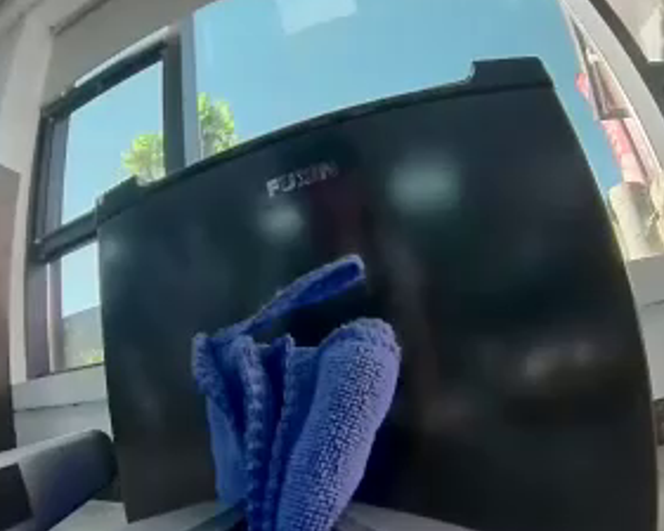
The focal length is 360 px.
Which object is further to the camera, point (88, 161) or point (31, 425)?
point (88, 161)

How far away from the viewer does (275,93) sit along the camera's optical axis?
1509mm

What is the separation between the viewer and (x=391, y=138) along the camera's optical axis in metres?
0.250

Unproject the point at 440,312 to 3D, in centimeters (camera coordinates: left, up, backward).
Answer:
(-6.8, -2.8, -21.8)

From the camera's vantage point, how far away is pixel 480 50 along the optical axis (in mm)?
1397

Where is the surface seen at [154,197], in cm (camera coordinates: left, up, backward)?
(14.8, 6.2, -28.0)

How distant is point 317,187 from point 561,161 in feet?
0.558

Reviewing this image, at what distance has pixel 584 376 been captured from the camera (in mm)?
195

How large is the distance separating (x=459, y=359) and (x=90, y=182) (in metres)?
1.824

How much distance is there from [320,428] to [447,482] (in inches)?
6.24

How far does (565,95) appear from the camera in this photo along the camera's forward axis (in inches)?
50.41

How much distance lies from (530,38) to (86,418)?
221.2 centimetres

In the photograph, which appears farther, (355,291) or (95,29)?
(95,29)

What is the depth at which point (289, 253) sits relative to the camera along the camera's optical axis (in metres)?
0.242

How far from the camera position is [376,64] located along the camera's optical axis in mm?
1468

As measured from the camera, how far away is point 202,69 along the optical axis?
1.581m

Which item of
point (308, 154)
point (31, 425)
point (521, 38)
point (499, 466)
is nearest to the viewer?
point (499, 466)

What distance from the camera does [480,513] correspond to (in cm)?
18.4

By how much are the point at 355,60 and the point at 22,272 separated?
71.94 inches

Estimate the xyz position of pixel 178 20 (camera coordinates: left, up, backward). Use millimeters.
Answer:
(682, 1196, -1458)

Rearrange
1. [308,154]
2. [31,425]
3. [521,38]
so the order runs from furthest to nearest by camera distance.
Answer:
[521,38], [31,425], [308,154]

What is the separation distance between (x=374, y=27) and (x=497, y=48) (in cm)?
54.2
